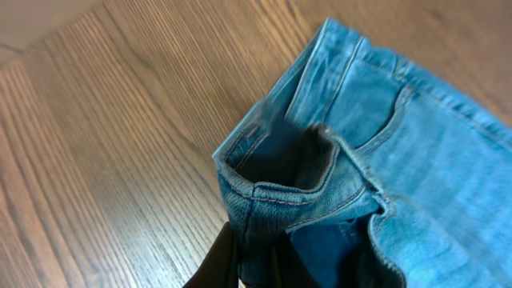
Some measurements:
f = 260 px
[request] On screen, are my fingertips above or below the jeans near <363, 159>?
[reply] Below
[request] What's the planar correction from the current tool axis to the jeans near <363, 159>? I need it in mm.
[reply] Right by 103mm, then down by 50mm
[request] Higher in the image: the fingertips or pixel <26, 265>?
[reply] The fingertips
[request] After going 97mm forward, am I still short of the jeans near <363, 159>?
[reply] Yes
